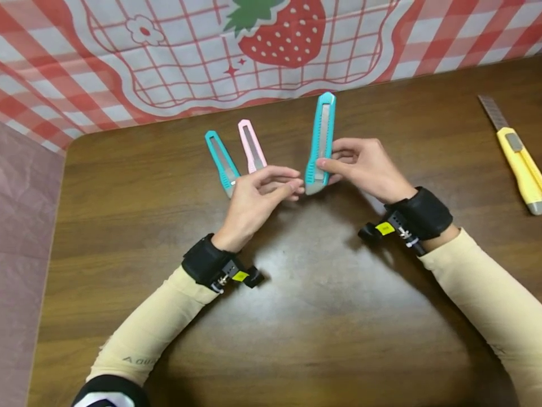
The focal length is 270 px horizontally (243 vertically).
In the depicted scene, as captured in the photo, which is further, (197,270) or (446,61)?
(446,61)

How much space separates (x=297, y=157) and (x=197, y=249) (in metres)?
0.252

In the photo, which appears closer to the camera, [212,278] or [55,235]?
[212,278]

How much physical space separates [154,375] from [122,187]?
1.131 feet

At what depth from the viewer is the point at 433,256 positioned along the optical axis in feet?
1.087

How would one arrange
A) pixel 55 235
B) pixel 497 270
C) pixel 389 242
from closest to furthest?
pixel 497 270 → pixel 389 242 → pixel 55 235

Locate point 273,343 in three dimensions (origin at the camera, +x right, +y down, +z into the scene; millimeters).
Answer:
(4, 219, 388)

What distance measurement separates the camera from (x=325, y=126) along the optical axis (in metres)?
0.392

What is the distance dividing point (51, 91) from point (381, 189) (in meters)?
0.544

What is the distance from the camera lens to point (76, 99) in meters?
0.461

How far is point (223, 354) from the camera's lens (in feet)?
1.273

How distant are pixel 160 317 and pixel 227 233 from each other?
14.3 cm

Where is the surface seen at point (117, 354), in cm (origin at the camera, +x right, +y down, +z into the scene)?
(-18.5, 20.2, 32.6)

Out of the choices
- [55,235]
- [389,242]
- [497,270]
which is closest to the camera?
[497,270]

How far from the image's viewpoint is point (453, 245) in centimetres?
32.3

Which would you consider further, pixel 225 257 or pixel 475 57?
pixel 475 57

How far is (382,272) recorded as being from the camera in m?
0.411

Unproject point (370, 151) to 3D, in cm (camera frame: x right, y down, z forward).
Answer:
(12.8, -7.4, 35.7)

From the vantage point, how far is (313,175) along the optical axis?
0.406 meters

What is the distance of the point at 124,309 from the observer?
419 millimetres

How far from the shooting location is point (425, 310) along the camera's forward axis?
0.388 m

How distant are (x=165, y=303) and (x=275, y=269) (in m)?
0.165

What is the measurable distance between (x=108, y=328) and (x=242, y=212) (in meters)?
0.295
